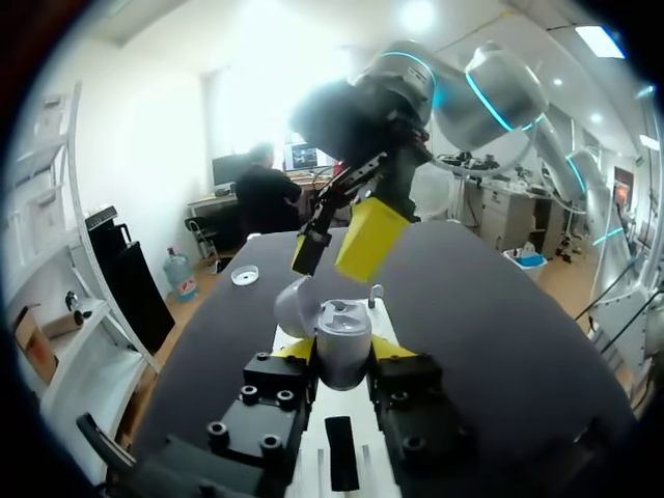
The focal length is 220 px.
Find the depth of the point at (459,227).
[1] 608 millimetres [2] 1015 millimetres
1
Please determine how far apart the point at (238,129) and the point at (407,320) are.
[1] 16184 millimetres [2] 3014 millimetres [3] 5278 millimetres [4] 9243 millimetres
2
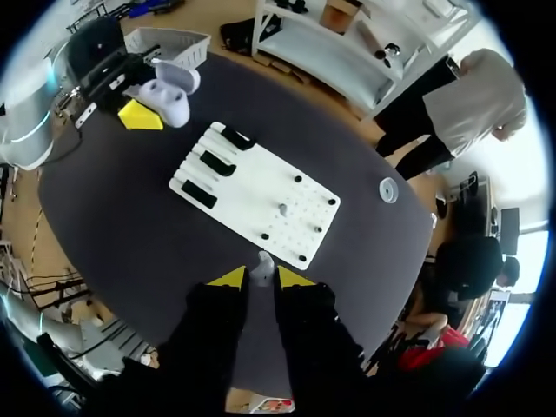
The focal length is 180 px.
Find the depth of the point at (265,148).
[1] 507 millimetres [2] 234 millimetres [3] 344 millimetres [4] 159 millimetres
3
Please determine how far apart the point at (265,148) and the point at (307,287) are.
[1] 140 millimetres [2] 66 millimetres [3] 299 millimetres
3
